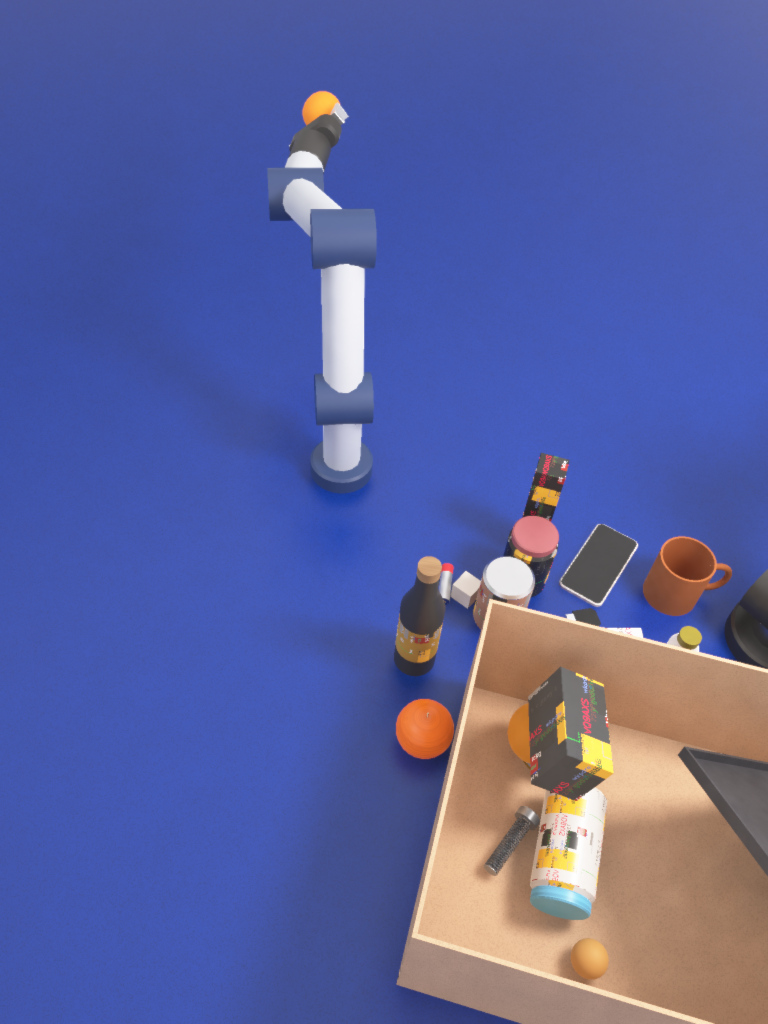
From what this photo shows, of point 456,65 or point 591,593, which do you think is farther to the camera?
point 456,65

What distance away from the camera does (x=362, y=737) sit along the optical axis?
3.946 ft

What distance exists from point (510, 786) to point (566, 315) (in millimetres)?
1002

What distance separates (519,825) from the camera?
1.11 metres

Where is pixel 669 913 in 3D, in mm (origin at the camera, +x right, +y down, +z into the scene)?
(348, 489, 1080)

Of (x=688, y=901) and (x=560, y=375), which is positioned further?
(x=560, y=375)

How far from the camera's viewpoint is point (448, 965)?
2.920 feet

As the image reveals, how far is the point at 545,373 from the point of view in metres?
1.68

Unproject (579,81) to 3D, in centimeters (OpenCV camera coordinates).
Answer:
(53.5, -117.8, 242.5)

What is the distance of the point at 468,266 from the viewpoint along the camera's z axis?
1875 millimetres

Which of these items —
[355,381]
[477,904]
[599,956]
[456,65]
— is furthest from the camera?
[456,65]

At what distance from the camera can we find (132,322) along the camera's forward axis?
5.591ft

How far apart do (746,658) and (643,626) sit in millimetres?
149

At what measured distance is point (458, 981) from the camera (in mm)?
929

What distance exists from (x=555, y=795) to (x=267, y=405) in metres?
0.84

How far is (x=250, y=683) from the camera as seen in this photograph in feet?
4.08

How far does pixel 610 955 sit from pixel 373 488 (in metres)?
0.76
